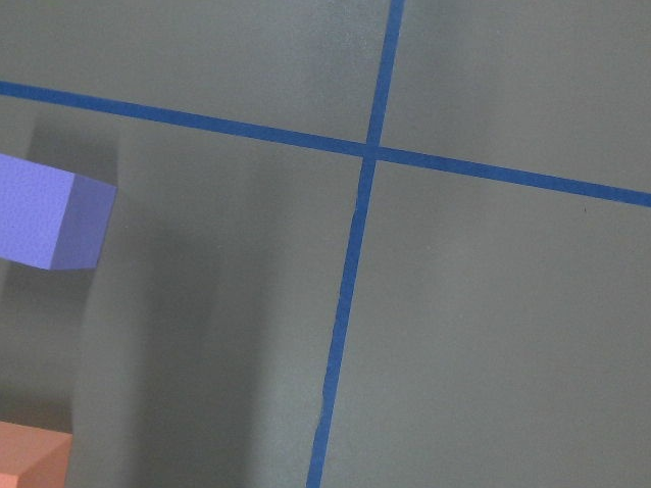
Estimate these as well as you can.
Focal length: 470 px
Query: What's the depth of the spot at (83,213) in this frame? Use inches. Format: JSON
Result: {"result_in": 12.0}
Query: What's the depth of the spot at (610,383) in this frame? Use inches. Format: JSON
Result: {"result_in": 13.7}
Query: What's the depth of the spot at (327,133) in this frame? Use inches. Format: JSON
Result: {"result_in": 13.7}
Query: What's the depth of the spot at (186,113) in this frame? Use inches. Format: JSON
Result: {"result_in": 13.6}
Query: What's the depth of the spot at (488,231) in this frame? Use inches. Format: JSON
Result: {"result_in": 13.7}
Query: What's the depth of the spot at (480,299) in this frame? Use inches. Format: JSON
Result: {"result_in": 13.6}
